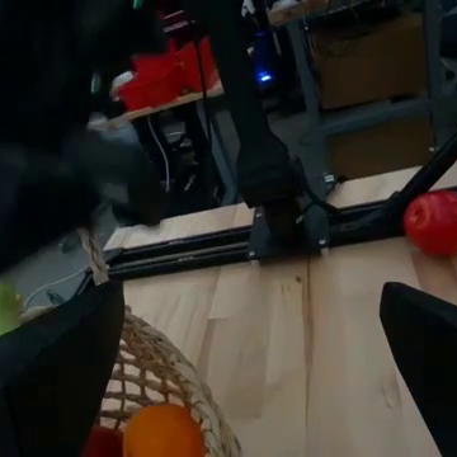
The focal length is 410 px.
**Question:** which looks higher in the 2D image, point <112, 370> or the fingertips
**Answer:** The fingertips

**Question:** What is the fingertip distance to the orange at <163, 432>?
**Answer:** Around 254 mm

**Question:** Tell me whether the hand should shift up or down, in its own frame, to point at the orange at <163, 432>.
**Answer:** Down

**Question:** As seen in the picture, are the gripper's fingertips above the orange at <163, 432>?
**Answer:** Yes

